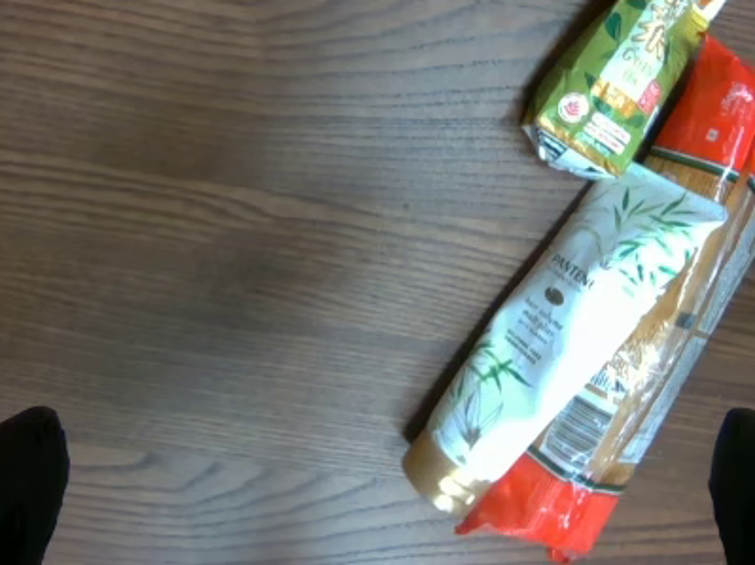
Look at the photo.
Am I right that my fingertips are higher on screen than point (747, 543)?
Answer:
yes
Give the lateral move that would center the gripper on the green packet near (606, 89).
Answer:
right 0.112 meters
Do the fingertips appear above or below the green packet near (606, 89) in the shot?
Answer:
below
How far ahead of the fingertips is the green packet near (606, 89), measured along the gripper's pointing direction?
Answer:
approximately 0.230 meters
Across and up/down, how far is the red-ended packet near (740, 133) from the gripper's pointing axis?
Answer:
right 0.182 meters / down 0.021 meters
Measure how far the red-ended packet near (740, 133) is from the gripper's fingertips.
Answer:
approximately 0.291 meters
